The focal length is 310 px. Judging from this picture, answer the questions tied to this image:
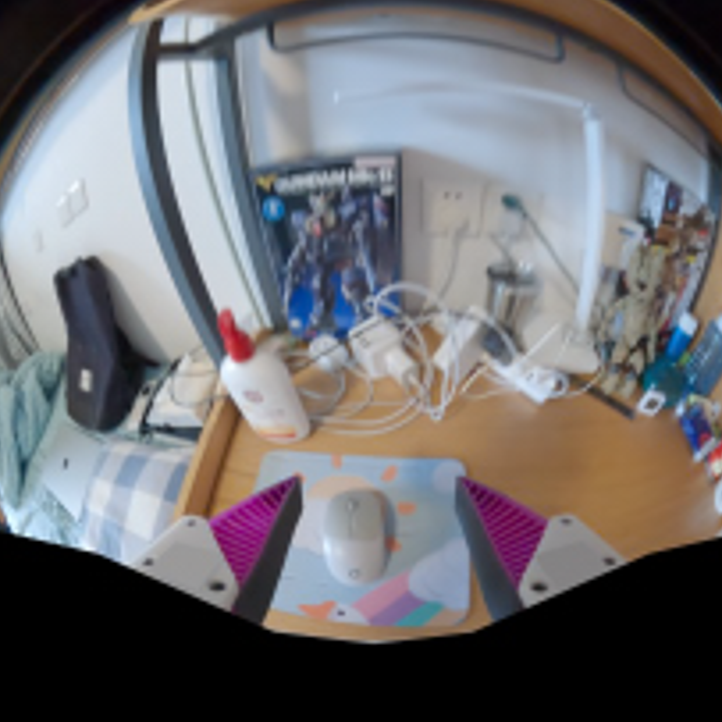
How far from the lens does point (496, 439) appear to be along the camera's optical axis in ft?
1.224

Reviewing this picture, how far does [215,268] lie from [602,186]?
64.8 centimetres

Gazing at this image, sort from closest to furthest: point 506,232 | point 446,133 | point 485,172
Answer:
point 446,133 < point 485,172 < point 506,232

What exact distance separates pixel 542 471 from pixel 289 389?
327 millimetres

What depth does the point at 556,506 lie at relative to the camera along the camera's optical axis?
0.956 feet

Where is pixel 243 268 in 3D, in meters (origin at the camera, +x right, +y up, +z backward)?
(-0.206, 0.161, -0.501)

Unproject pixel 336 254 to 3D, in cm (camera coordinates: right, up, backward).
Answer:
(-3.5, 14.4, -40.4)

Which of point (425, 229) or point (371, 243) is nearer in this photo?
point (371, 243)

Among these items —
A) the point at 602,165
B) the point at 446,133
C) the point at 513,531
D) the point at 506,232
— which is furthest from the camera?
the point at 506,232

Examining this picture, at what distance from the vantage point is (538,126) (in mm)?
280

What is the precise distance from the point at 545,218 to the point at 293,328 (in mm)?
451

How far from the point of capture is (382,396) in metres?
0.442

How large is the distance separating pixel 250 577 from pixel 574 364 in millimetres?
514

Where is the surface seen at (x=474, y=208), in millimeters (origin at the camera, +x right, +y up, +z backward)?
(164, 224, -393)

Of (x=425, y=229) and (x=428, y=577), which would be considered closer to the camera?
(x=428, y=577)

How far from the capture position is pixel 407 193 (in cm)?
39.9

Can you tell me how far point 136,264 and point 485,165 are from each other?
0.707 meters

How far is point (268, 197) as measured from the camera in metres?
0.348

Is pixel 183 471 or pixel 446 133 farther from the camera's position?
pixel 183 471

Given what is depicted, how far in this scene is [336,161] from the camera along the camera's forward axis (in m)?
0.309

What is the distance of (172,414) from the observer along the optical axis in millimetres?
517

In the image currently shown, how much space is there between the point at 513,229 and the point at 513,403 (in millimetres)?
256

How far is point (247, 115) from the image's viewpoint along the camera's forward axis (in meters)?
0.322
